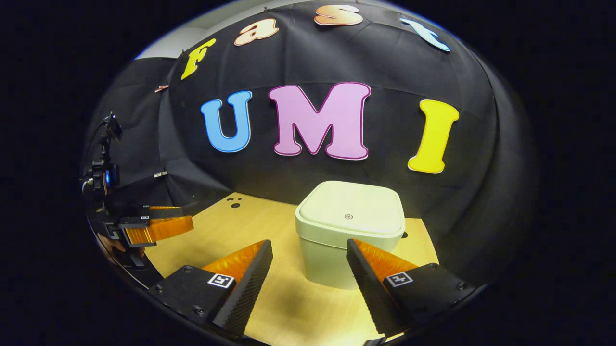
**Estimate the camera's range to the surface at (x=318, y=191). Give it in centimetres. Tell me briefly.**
Looking through the camera, the surface at (x=318, y=191) is about 35.2 centimetres away.

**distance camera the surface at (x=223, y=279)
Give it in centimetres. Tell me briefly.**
The surface at (x=223, y=279) is at a depth of 6.1 centimetres.

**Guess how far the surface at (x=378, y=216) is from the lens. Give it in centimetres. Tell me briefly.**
The surface at (x=378, y=216) is at a depth of 24.3 centimetres.

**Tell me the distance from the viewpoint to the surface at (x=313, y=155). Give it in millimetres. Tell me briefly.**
The distance from the camera to the surface at (x=313, y=155) is 549 millimetres.

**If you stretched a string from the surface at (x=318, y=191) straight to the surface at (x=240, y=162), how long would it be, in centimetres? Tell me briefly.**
The surface at (x=240, y=162) lies at a distance from the surface at (x=318, y=191) of about 49.4 centimetres.

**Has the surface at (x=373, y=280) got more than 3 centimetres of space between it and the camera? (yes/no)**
yes

